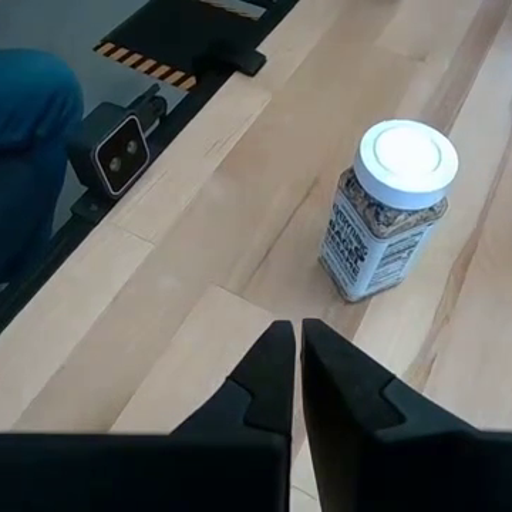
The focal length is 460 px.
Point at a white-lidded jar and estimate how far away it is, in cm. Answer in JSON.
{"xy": [388, 206], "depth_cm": 20.6}
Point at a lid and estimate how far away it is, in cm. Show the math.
Location: (406, 168)
Endpoints: (360, 142), (448, 186)
Size in pixels = sqrt((448 - 360)^2 + (186 - 142)^2) = 98 px
Real size: about 4.3 cm
Distance = focal length * real size / size in pixels = 460 * 4.3 / 98 = 20.2 cm
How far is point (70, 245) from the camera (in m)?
0.306
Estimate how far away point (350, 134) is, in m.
0.359
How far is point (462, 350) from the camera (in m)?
0.271
